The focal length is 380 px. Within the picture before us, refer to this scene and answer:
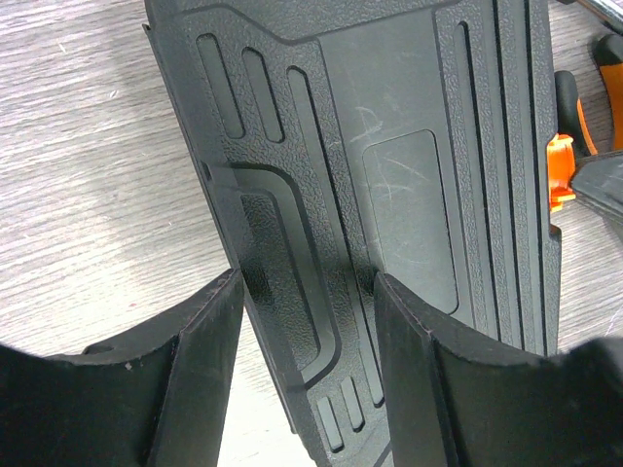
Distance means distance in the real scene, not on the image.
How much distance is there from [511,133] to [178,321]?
0.135 metres

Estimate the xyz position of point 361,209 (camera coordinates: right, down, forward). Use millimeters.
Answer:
(18, -9, 139)

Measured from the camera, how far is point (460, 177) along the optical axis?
146 mm

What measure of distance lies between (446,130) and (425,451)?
0.105 meters

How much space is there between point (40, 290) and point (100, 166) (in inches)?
2.69

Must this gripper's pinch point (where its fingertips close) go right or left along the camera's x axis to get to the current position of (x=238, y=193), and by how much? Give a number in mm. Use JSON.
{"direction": "left", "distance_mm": 22}

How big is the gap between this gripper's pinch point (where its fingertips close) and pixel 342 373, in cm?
4.3

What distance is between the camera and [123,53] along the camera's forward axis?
164mm

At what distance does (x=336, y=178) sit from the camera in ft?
0.435

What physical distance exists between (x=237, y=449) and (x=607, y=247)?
0.939 ft

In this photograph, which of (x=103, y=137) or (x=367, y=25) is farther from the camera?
(x=103, y=137)

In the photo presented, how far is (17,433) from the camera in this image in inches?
1.61

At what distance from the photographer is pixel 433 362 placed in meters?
0.076

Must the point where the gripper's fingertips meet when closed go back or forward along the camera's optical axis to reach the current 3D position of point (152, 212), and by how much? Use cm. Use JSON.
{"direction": "forward", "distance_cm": 3.6}

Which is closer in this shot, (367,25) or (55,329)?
(367,25)

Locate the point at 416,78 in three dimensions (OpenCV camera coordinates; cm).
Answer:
(3.6, -5.4, 13.0)

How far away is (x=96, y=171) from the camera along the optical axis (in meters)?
0.174

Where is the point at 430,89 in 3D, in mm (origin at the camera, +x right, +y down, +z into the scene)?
(42, -51, 133)

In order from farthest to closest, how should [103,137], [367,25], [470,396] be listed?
1. [103,137]
2. [367,25]
3. [470,396]

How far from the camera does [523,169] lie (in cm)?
15.2

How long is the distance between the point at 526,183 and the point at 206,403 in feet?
0.467

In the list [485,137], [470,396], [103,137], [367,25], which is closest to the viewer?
[470,396]

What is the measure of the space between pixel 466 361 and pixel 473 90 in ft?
0.363

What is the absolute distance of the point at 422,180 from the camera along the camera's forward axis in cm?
14.2

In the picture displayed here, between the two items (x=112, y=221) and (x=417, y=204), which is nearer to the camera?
(x=417, y=204)

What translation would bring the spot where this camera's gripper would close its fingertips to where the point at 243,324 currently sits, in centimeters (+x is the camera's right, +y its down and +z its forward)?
(-3.6, 3.3, 6.6)

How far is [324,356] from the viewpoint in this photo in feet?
0.499
